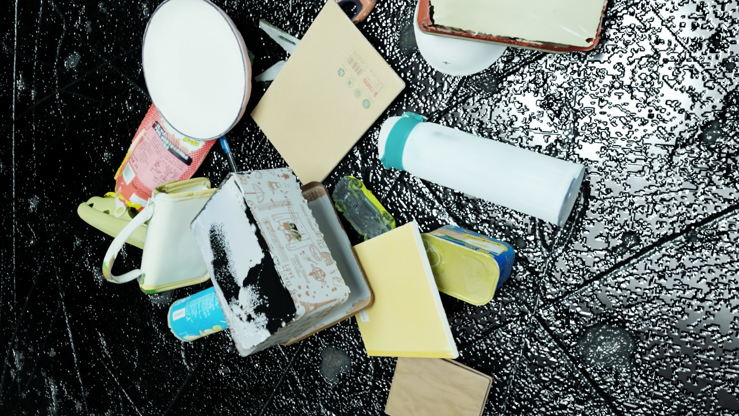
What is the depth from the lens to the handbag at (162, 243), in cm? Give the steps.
Edges: (161, 184), (160, 292)
True span across the line of sight ≈ 15.5 cm
Span in the image = √((161 − 160)² + (292 − 184)²) = 108 px
Focal length ≈ 530 px
Depth = focal length × true span / span in the image = 530 × 15.5 / 108 = 76.1 cm
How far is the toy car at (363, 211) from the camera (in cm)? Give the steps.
Edges: (338, 181), (384, 233)
True span across the line of sight ≈ 8.8 cm
Span in the image = √((384 − 338)² + (233 − 181)²) = 69 px
Depth = focal length × true span / span in the image = 530 × 8.8 / 69 = 67.6 cm
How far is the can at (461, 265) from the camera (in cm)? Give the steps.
Edges: (420, 234), (512, 265)
True span across the line of sight ≈ 10.9 cm
Span in the image = √((512 − 420)² + (265 − 234)²) = 97 px
Depth = focal length × true span / span in the image = 530 × 10.9 / 97 = 59.6 cm
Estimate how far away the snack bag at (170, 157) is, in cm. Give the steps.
Edges: (175, 130), (131, 207)
True span across the line of sight ≈ 13.8 cm
Span in the image = √((175 − 131)² + (207 − 130)²) = 89 px
Depth = focal length × true span / span in the image = 530 × 13.8 / 89 = 82.2 cm
